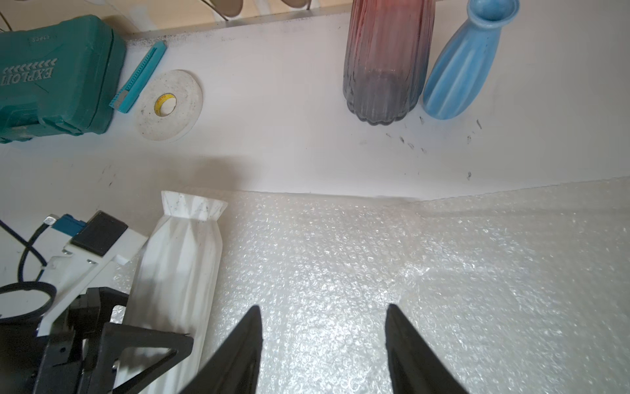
How far apart are the jaw tips and the blue vase at (460, 68)?
(A) 49.3 centimetres
(B) 25.1 centimetres
(B) 25.1 centimetres
Along the gripper's pointing direction, would the bubble wrap at (341, 273) lie beyond a 31 centimetres advance?
(A) Yes
(B) No
(B) No
Where does the bubble wrap at (341, 273) sit laterally compared with the fingertips?
(A) left 2.6 centimetres
(B) right 2.6 centimetres
(B) right 2.6 centimetres
